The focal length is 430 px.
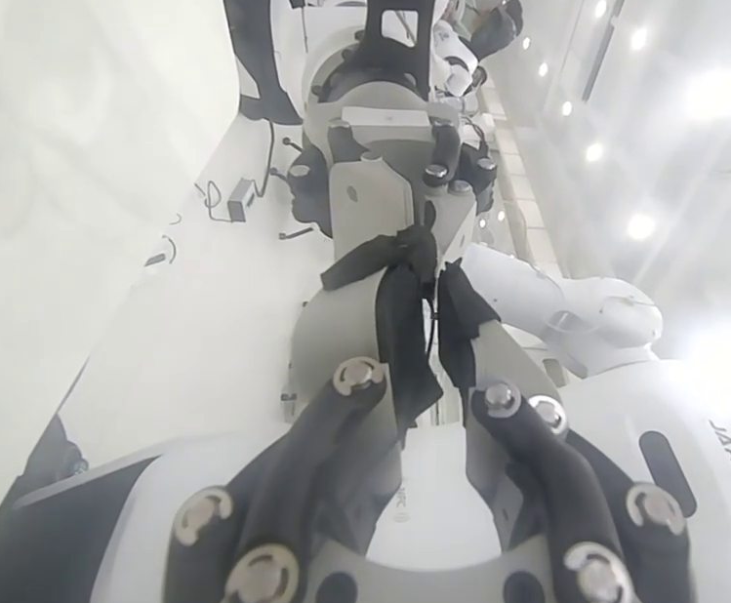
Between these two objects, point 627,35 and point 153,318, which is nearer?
point 153,318

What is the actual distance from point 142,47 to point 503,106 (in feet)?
24.466

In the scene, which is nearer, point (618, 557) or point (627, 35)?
point (618, 557)

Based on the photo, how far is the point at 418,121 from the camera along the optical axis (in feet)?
0.629

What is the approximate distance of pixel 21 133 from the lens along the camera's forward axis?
0.321 meters

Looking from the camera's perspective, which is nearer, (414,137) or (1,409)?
(414,137)

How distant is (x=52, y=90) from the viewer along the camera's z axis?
0.343m

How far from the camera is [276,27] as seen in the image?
2.063m

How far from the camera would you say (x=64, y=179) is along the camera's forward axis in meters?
0.359

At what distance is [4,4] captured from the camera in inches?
11.87

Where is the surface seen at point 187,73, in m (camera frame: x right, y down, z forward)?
(-0.191, -0.258, 0.526)

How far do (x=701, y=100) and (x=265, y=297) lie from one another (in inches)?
184.17

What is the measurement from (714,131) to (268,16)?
4322mm

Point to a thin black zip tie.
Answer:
[431,322]

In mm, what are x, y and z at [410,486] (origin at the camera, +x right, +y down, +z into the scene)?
(44, 161, 386)

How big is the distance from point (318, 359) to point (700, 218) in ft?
17.406

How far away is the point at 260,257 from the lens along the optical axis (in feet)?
9.496

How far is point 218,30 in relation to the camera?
1.933ft
